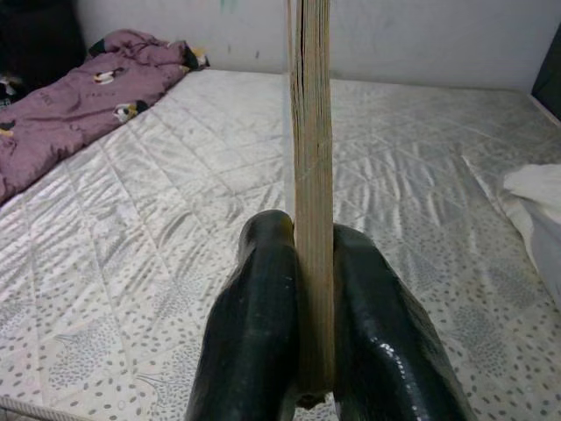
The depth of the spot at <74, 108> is 1.08 m.
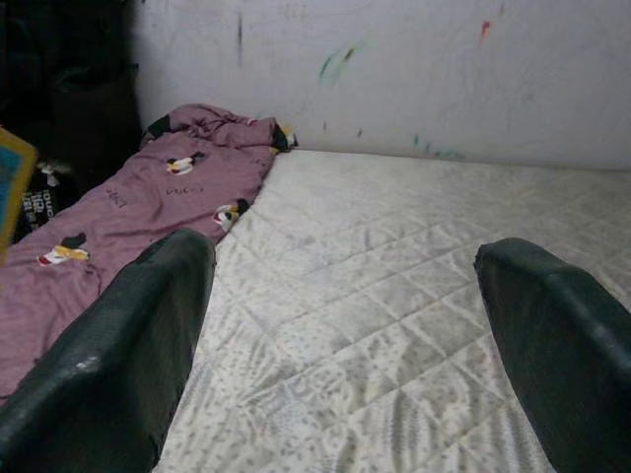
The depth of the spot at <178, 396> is 0.08 m.
